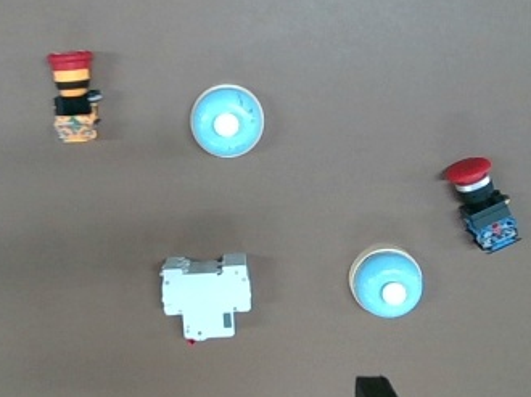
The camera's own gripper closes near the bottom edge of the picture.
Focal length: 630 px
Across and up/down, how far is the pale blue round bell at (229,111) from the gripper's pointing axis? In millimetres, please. Right 28 millimeters and up 61 millimeters
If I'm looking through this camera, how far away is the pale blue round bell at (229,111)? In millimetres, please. 512 millimeters
